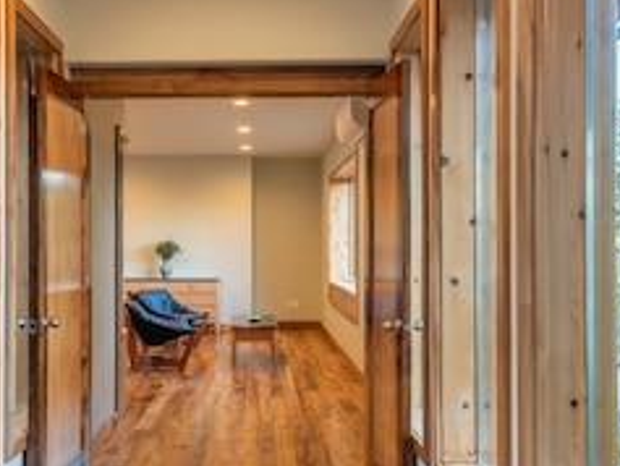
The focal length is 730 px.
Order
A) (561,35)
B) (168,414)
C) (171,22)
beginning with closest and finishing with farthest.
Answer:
1. (561,35)
2. (171,22)
3. (168,414)

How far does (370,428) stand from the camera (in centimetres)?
380

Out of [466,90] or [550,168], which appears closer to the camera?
[550,168]

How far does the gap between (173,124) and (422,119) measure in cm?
499

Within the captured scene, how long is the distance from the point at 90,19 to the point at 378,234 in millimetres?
1856

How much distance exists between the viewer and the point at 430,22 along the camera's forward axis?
281cm

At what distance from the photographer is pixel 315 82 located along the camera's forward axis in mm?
3719

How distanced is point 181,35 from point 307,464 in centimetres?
248

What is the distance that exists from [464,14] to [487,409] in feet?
4.80

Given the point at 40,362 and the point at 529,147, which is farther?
the point at 40,362

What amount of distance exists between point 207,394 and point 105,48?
3.32 metres

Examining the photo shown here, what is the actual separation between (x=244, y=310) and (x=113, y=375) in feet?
17.8

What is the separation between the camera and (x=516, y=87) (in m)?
1.89

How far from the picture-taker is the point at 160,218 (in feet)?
33.0

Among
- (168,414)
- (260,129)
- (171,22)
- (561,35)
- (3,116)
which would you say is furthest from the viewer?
(260,129)

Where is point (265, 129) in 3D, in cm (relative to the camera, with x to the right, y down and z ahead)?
(-54, -117, 826)

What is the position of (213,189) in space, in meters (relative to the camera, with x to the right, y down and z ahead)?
(-1.40, -0.61, 10.20)

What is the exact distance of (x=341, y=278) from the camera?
29.2 ft

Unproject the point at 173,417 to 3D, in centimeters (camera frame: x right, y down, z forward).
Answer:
(-101, 135, 525)

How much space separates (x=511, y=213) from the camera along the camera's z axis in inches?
75.5

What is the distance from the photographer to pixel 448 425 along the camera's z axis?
2.82 meters

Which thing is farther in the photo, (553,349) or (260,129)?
(260,129)

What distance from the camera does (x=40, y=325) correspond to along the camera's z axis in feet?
9.92
